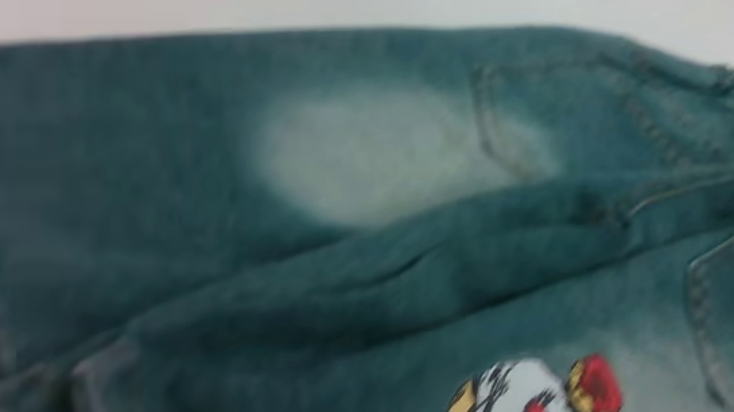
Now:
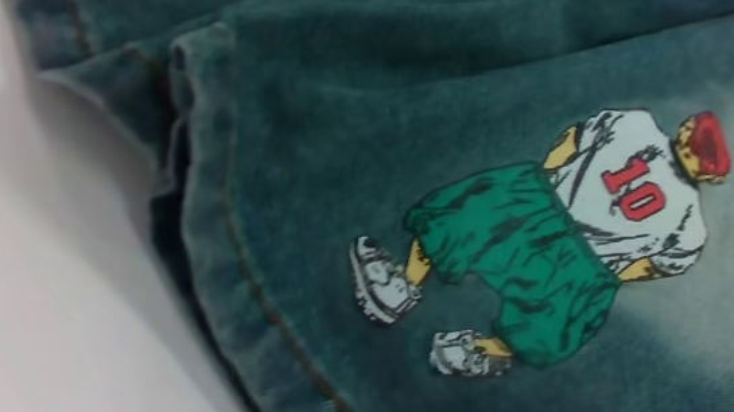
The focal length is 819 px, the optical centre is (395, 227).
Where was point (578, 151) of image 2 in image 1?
[476, 404]
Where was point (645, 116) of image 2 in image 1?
[537, 363]
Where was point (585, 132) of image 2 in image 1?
[481, 385]
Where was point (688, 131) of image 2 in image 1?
[578, 374]
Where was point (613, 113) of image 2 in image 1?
[506, 364]
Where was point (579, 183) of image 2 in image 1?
out of view
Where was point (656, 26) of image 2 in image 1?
[534, 283]
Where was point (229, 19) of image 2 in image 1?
[132, 332]
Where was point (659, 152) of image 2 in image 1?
[554, 396]
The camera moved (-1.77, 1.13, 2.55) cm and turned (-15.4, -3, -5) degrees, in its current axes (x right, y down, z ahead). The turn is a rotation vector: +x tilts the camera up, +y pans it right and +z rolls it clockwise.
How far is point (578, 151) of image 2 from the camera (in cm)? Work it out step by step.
Same point in image 1: (476, 404)
Lens distortion: small
Without the rotation = (476, 404) rotated by (15.4, 3, 5) degrees = (511, 190)
Disparity in x = 511 - 578 = -67 px
Pixels from centre = 511 - 395 = 116 px
Depth = (focal length × move right - pixels from centre × move ahead) / disparity = (819 × (-1.77) - 116 × 2.55) / (-67) = (-1449.63 - 295.8) / (-67) = -1745.43 / (-67) = 26.1 cm
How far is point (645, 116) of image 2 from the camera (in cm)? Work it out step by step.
Same point in image 1: (537, 363)
Lens distortion: small
Without the rotation = (537, 363) rotated by (15.4, 3, 5) degrees = (577, 156)
Disparity in x = 577 - 645 = -68 px
Pixels from centre = 577 - 395 = 182 px
Depth = (focal length × move right - pixels from centre × move ahead) / disparity = (819 × (-1.77) - 182 × 2.55) / (-68) = (-1449.63 - 464.1) / (-68) = -1913.73 / (-68) = 28.1 cm
